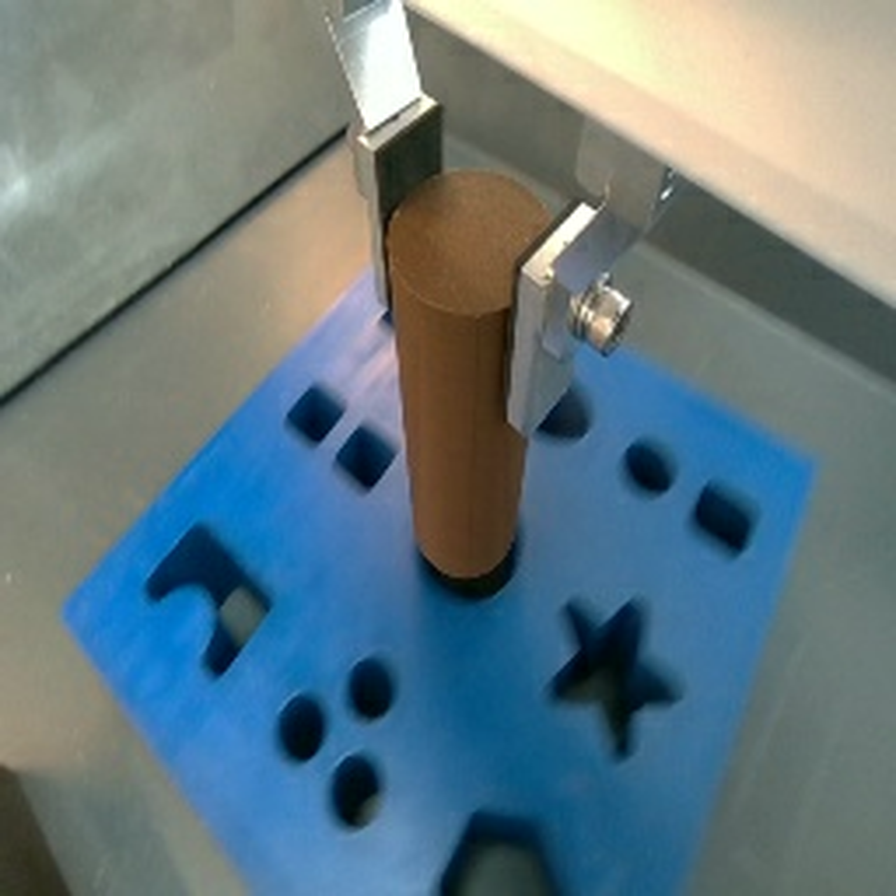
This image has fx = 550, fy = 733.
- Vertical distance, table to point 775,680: 0mm.
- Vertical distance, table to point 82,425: 0mm.
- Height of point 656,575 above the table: 50mm.
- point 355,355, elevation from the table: 49mm.
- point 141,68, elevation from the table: 71mm.
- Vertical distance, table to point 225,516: 49mm.
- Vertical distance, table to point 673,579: 50mm.
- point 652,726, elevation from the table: 50mm.
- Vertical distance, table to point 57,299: 20mm.
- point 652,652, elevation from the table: 50mm.
